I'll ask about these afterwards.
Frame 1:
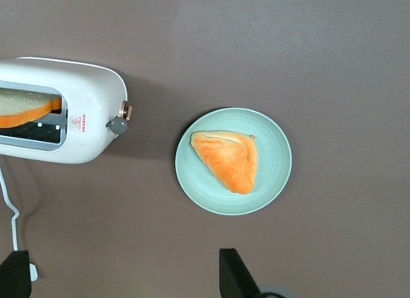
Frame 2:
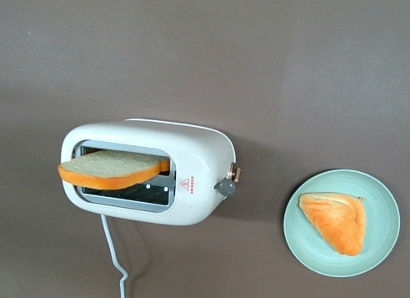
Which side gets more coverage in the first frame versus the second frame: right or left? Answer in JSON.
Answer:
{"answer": "right"}
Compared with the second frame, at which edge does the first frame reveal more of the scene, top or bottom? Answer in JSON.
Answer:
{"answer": "bottom"}
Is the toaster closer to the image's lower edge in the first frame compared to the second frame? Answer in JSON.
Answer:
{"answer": "no"}
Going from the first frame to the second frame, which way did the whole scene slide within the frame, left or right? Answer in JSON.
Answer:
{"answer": "right"}
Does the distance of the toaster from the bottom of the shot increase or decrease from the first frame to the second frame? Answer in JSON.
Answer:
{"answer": "decrease"}
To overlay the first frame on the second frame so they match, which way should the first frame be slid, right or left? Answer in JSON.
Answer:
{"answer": "right"}
